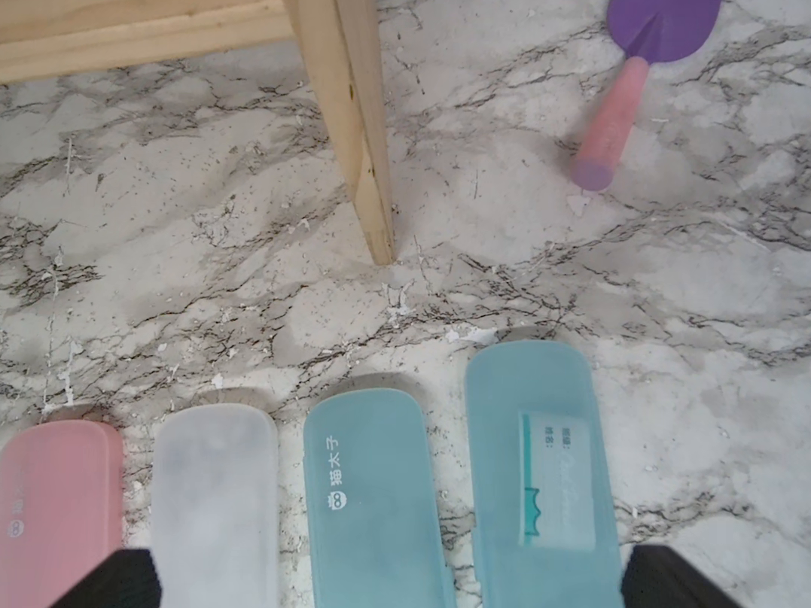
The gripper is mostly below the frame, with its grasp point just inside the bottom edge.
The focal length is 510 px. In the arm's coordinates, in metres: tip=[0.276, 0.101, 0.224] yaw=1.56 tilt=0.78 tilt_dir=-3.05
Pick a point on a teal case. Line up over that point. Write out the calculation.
Teal case: pixel (379, 565)
Where the gripper would land: (411, 506)
Error right in the image ≈ -0.019 m
Error up in the image ≈ -0.030 m
Image right, in the arm's axes = (cos(yaw), sin(yaw)) = (cos(1.56), sin(1.56)) = (0.011, 1.000)
Image up, in the arm's axes = (-sin(yaw), cos(yaw)) = (-1.000, 0.011)
Move = error right · image right + error up · image up = -0.019 · (0.011, 1.000) + (-0.030) · (-1.000, 0.011) = (0.030, -0.019) m
Goal = tip + move = (0.276, 0.101) + (0.030, -0.019) = (0.306, 0.082) m
Length of the move = √(0.030² + (-0.019)²) = 0.036 m
Lined up to begin with (within 0.02 m)? 0.036 ≥ 0.02, so no
